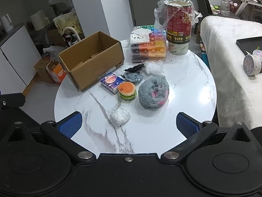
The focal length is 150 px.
Check whether the width of the cardboard box at (91, 59) is under 38 centimeters.
Yes
What's the depth of the tabletop at (183, 85) in this frame, in centimeters? Just the number.
43.9
